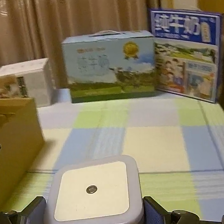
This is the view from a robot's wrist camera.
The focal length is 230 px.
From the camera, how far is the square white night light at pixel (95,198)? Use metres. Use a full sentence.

The square white night light at pixel (95,198) sits 0.125 m from the camera.

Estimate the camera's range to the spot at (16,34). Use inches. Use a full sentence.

The spot at (16,34) sits 63.4 in from the camera.

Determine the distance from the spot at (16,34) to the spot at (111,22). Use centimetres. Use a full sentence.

As the crow flies, the spot at (16,34) to the spot at (111,22) is 70.6 cm.

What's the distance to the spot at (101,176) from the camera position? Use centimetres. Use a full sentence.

The spot at (101,176) has a depth from the camera of 14.0 cm.

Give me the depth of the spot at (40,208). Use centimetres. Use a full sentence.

The distance from the camera to the spot at (40,208) is 11.6 cm.

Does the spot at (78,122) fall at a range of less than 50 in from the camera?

Yes

